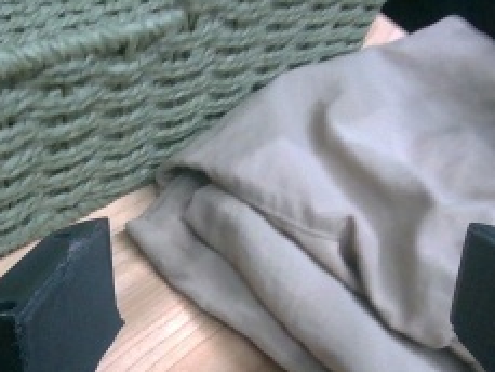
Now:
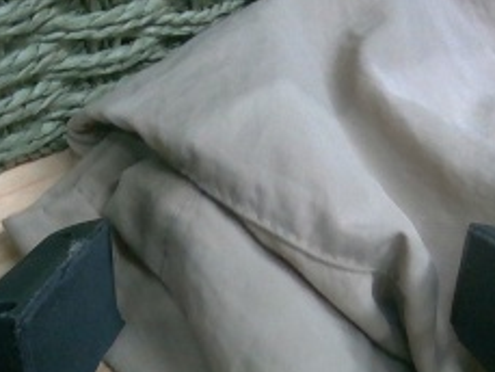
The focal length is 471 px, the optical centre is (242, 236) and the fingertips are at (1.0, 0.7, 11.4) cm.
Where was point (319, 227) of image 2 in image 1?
[305, 214]
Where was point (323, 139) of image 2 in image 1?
[305, 168]
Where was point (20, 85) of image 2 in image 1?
[135, 148]
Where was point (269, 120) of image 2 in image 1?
[274, 158]
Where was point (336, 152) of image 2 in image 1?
[313, 174]
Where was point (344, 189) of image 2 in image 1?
[319, 194]
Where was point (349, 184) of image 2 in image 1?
[321, 191]
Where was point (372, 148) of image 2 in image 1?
[336, 172]
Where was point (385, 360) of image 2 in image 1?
[348, 290]
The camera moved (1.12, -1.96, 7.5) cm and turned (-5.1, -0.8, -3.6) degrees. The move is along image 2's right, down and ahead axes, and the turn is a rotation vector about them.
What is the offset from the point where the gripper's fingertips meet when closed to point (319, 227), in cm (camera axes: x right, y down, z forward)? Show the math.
Same point in image 1: (305, 214)
Lens distortion: small
With the camera's turn undone = (305, 214) rotated by (5.1, 0.8, 3.6) degrees = (315, 176)
Disparity in y = 176 - 227 = -51 px
Pixels from centre = 176 - 236 = -60 px
Depth = (focal length * move down - pixels from centre * move ahead) / disparity = (471 * (-1.96) - (-60) * 7.5) / (-51) = (-923.16 - (-450)) / (-51) = -473.16 / (-51) = 9.3 cm
Right of the camera = (x - centre x) * depth / focal length = (319 - 242) * 9.3 / 471 = 1.5 cm
Down from the camera = (y - centre y) * depth / focal length = (227 - 236) * 9.3 / 471 = -0.2 cm
Offset = (right, down, depth) - fingertips = (1.5, -0.2, 9.3) - (1.0, 0.7, 11.4) = (0.5, -0.9, -2.1) cm
Would the fingertips close on that exact spot? maybe
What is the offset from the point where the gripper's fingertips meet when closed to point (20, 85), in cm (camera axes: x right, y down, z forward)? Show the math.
Same point in image 1: (135, 148)
Lens distortion: small
With the camera's turn undone = (135, 148) rotated by (5.1, 0.8, 3.6) degrees = (147, 98)
Disparity in x = 147 - 20 = 127 px
Pixels from centre = 147 - 242 = -95 px
Depth = (focal length * move right - pixels from centre * move ahead) / disparity = (471 * 1.12 - (-95) * 7.5) / 127 = (527.52 - (-712.5)) / 127 = 1240.02 / 127 = 9.8 cm
Right of the camera = (x - centre x) * depth / focal length = (20 - 242) * 9.8 / 471 = -4.6 cm
Down from the camera = (y - centre y) * depth / focal length = (85 - 236) * 9.8 / 471 = -3.1 cm
Offset = (right, down, depth) - fingertips = (-4.6, -3.1, 9.8) - (1.0, 0.7, 11.4) = (-5.6, -3.8, -1.6) cm
Would the fingertips close on that exact spot? no
